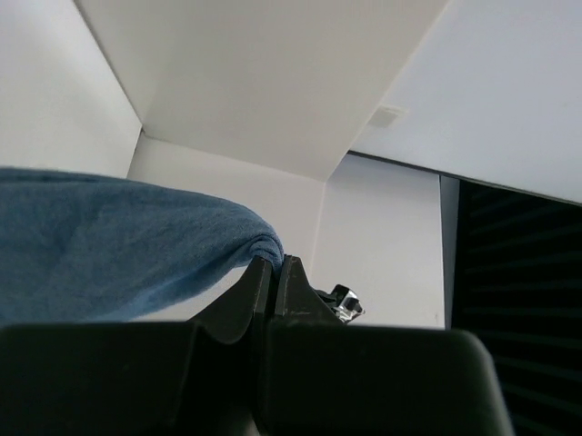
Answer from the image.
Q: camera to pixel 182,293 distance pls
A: ~186 mm
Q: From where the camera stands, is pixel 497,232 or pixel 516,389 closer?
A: Pixel 516,389
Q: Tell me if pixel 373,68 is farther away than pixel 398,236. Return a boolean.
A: False
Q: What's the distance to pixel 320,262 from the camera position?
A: ~1023 mm
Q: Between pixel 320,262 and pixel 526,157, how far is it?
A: ~583 mm
